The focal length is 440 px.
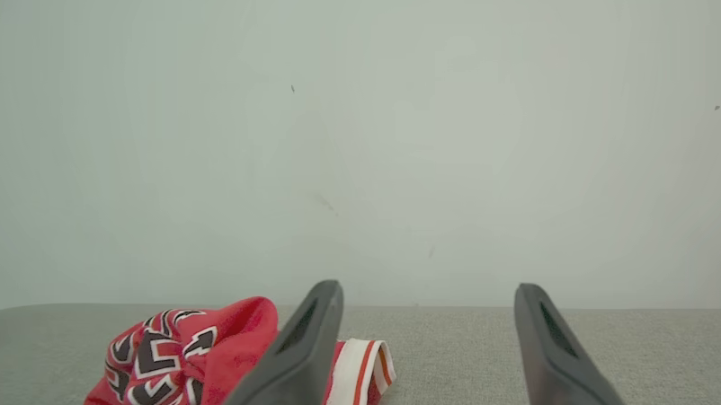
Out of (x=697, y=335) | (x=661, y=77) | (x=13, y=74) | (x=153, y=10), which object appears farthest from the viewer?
(x=13, y=74)

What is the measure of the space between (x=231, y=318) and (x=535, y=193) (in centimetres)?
45.6

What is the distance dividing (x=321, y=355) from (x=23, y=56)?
819 millimetres

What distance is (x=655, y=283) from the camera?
558mm

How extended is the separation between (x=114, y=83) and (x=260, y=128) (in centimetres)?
22.0

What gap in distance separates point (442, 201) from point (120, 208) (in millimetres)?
501

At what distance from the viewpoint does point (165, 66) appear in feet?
2.160

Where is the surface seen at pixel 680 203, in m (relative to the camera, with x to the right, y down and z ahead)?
(0.421, -0.001, 0.523)

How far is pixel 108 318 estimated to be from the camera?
1.686ft

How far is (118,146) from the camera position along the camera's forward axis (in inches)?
28.15

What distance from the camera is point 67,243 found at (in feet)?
2.604

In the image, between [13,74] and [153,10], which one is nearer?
[153,10]

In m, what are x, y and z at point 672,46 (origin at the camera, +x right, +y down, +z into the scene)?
(0.371, -0.189, 0.482)

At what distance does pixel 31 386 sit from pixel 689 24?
747 mm

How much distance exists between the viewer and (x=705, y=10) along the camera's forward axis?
1.520 feet

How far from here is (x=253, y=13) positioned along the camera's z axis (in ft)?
1.993

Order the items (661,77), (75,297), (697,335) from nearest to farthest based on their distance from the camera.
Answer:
1. (697,335)
2. (661,77)
3. (75,297)

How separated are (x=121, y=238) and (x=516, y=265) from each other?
2.031ft

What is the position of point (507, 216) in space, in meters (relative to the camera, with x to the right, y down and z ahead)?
(0.202, 0.020, 0.590)

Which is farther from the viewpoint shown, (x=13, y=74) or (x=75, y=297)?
(x=75, y=297)

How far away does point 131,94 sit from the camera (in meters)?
0.685

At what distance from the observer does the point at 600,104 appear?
0.520m

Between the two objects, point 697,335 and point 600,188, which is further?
point 600,188
